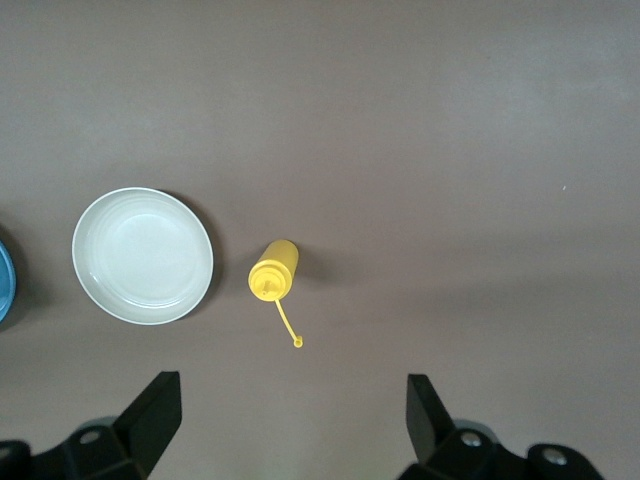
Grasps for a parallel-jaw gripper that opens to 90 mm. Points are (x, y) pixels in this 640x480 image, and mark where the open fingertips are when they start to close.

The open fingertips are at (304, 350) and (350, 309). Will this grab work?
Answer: No

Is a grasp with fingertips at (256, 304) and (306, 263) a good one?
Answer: Yes

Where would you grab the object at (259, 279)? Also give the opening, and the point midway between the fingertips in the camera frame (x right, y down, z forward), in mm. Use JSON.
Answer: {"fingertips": [[241, 295], [310, 266]], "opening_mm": 87, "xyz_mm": [-54, 45, 443]}

